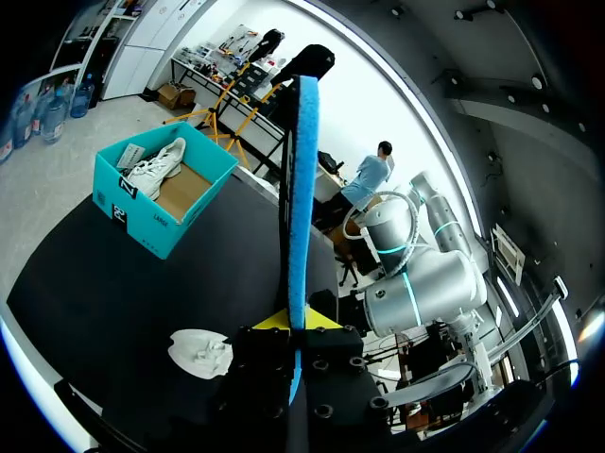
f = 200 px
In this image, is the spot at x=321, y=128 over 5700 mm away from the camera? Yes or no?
no
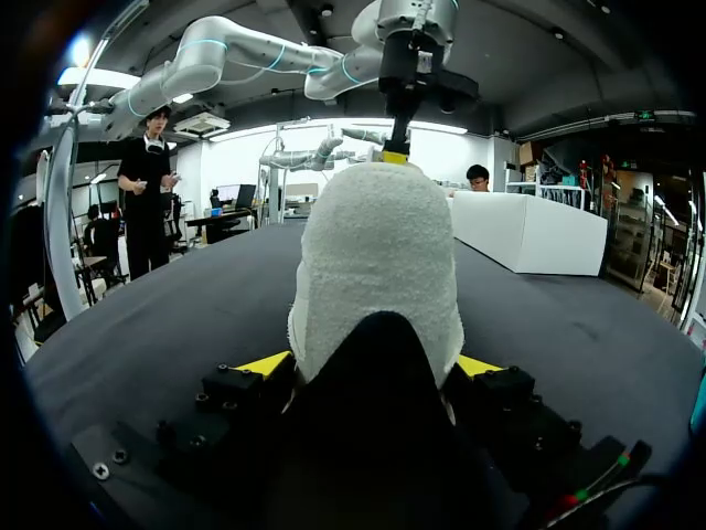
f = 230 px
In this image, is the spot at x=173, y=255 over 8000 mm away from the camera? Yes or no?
no
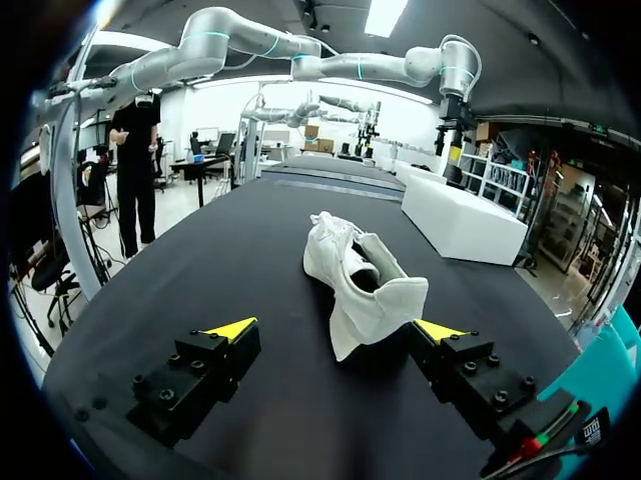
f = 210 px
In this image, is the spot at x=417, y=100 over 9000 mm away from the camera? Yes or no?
no
